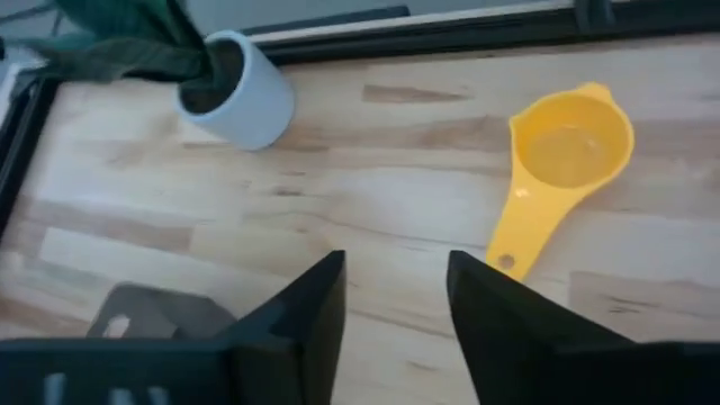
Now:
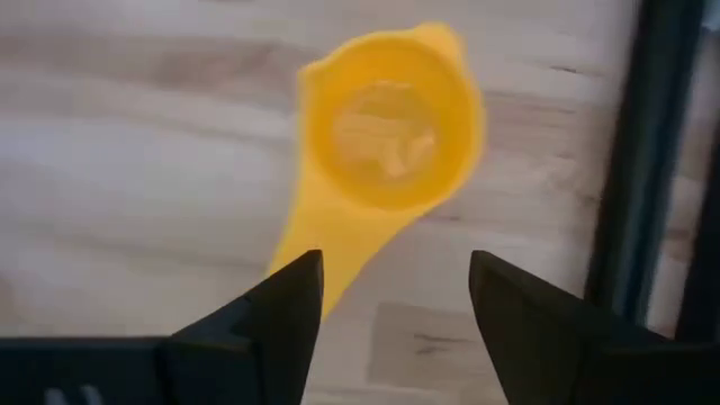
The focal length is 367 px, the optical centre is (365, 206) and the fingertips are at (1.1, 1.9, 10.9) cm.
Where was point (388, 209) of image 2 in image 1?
[569, 187]
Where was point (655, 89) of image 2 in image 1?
out of view
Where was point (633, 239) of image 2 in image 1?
out of view
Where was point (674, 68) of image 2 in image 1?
out of view
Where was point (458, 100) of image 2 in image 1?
[615, 122]
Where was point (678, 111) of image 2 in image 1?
out of view
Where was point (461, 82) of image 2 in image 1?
[615, 111]
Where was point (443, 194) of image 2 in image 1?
[608, 176]
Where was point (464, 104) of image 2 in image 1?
[620, 123]
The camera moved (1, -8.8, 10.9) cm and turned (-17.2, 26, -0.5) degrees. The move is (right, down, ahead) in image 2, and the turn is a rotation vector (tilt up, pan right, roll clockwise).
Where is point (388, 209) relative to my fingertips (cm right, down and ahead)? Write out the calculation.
Same point in image 1: (569, 187)
Lens distortion: small
With the camera's turn undone = (569, 187) rotated by (17.2, -26, 0.5) degrees = (390, 81)
Parallax in y = 81 - 209 = -128 px
Pixels from centre = 81 - 206 = -125 px
Depth = (focal length * move down - pixels from centre * move ahead) / parallax = (367 * (-8.8) - (-125) * 10.9) / (-128) = (-3229.6 - (-1362.5)) / (-128) = -1867.1 / (-128) = 14.6 cm
Right of the camera = (x - centre x) * depth / focal length = (388 - 365) * 14.6 / 367 = 0.9 cm
Down from the camera = (y - centre y) * depth / focal length = (209 - 206) * 14.6 / 367 = 0.1 cm
Offset = (right, down, depth) - fingertips = (0.9, 0.1, 14.6) - (1.1, 1.9, 10.9) = (-0.2, -1.8, 3.7) cm
Would closing now pinch that exact spot? no
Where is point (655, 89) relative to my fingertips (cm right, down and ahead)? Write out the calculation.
Same point in image 1: out of view, so can't triangulate
Depth ≈ 17.3 cm
Right of the camera ≈ 13.8 cm
Down from the camera ≈ -5.6 cm
Offset = (right, down, depth) - fingertips = (13.8, -5.6, 17.3) - (1.1, 1.9, 10.9) = (12.7, -7.5, 6.4) cm
Would closing now pinch that exact spot? no
